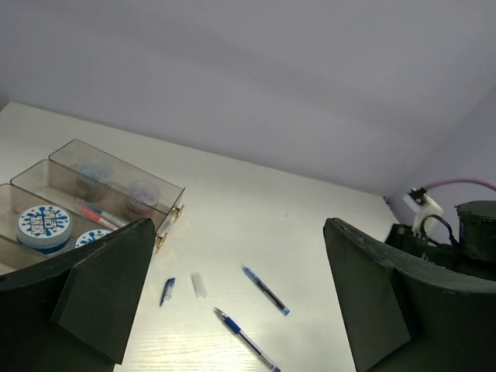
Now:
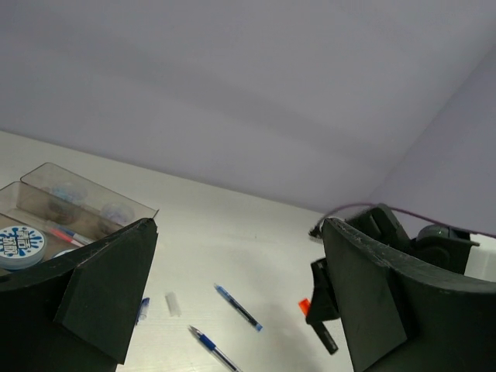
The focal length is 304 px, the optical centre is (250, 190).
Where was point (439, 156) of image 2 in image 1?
out of view
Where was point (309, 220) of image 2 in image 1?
[345, 198]
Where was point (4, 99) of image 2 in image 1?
[34, 75]
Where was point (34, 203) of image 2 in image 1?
[63, 181]
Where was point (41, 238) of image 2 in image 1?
[67, 217]
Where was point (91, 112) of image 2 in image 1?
[117, 86]
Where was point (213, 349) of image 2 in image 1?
[238, 332]
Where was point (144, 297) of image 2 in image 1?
[169, 277]
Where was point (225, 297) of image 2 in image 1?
[253, 279]
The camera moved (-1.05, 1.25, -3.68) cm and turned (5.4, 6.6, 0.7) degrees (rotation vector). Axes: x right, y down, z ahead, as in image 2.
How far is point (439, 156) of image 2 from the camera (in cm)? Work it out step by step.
Same point in image 1: out of view, so can't triangulate
Depth ≈ 93.6 cm
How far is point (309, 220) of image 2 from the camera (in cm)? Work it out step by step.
Same point in image 1: (345, 198)
Lens distortion: small
With the camera's turn undone = (345, 198) rotated by (-5.4, -6.6, -0.7) degrees = (308, 225)
Parallax in y = 225 - 220 = 5 px, too small to triangulate
Depth ≈ 101.3 cm
